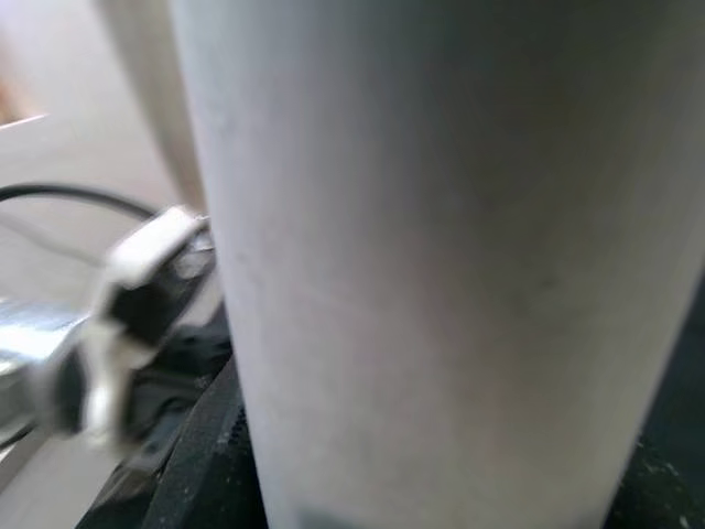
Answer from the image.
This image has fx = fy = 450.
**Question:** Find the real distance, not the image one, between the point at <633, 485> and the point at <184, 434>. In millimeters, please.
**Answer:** 66

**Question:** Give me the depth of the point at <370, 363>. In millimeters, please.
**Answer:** 50

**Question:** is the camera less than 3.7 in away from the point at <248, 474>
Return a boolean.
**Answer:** true

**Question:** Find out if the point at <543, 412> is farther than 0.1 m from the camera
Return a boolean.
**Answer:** false

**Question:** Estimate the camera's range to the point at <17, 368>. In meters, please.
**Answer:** 0.189

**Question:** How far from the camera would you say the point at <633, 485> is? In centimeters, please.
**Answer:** 6.3

